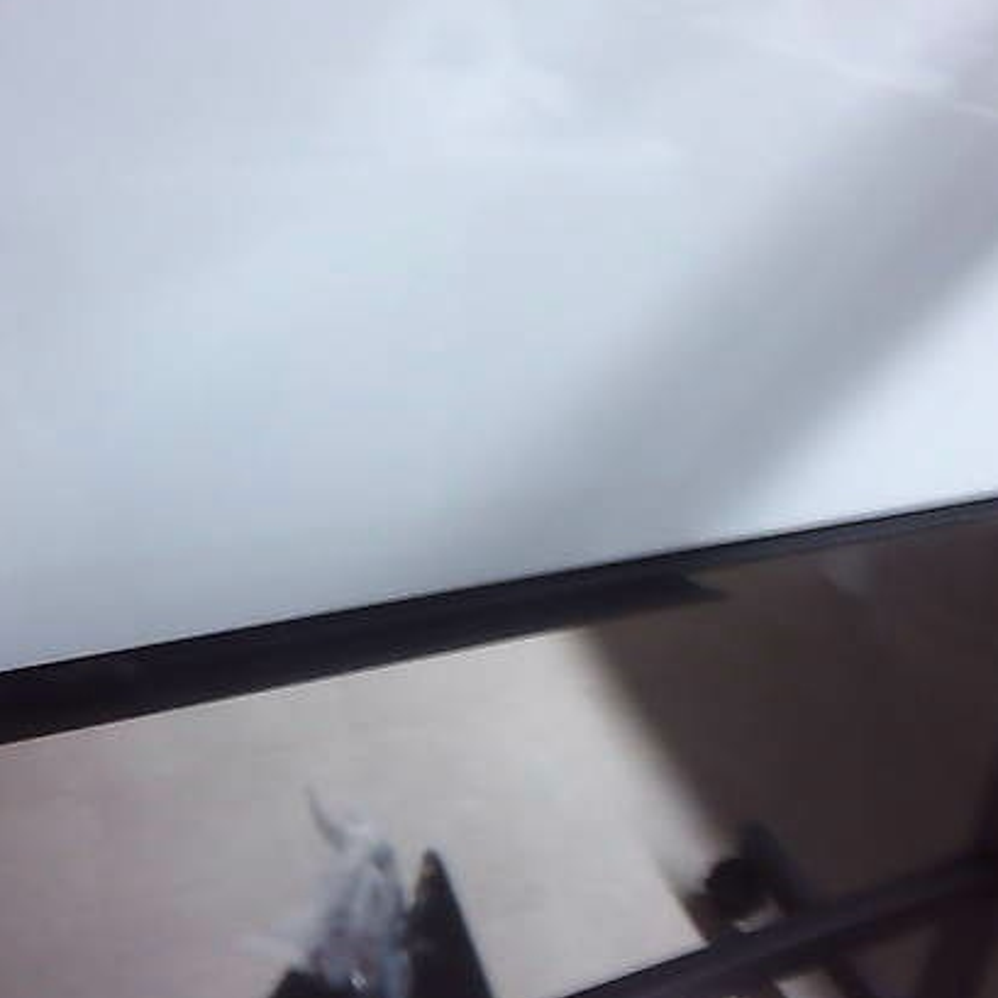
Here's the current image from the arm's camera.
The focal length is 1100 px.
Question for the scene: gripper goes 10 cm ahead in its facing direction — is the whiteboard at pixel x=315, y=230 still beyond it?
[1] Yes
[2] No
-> [1]
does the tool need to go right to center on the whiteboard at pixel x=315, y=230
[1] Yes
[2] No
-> [2]
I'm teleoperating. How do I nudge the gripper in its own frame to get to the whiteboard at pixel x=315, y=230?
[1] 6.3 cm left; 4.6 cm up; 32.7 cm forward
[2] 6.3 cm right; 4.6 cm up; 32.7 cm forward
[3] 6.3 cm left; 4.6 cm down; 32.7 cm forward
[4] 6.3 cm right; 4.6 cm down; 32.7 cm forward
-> [3]
